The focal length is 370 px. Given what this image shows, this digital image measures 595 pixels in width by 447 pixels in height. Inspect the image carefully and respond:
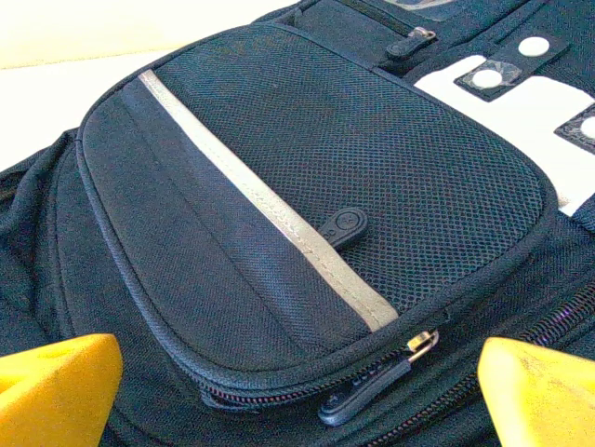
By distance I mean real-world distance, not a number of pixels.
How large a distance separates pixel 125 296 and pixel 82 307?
0.02 m

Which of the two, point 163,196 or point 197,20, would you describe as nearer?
point 163,196

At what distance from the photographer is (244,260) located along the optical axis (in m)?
0.13

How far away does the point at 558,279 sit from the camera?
5.16 inches

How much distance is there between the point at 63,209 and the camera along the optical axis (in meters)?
0.18

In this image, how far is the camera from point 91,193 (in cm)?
16.1

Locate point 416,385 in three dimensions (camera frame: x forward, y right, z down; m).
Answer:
(0.106, 0.035, 0.047)

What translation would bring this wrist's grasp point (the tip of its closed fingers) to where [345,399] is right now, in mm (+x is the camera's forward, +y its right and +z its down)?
(9, 13, 16)

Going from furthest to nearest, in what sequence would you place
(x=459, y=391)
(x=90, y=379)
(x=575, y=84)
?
(x=575, y=84), (x=459, y=391), (x=90, y=379)

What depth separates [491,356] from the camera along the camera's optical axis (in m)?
0.09

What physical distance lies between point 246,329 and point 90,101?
33.6 cm

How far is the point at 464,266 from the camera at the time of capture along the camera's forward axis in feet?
0.38

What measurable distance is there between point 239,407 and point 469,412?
0.07 m

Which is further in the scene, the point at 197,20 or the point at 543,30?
the point at 197,20

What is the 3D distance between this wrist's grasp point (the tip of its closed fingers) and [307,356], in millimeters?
8

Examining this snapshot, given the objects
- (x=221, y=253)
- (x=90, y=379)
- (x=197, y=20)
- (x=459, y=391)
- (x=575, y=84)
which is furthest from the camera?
(x=197, y=20)

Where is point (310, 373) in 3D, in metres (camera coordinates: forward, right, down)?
(0.099, 0.004, 0.041)

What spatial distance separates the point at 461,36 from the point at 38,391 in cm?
26.6

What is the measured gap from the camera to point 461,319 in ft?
0.39

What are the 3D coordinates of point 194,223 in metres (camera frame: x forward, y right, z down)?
(0.145, -0.040, 0.000)

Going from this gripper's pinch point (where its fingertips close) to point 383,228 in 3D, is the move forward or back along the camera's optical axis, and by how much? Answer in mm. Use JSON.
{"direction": "forward", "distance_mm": 36}

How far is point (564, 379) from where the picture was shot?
69mm

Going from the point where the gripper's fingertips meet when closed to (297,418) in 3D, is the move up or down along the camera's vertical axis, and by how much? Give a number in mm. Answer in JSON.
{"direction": "down", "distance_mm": 24}

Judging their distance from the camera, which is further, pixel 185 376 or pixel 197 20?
pixel 197 20

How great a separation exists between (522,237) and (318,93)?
0.12 metres

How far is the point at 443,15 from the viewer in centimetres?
24.5
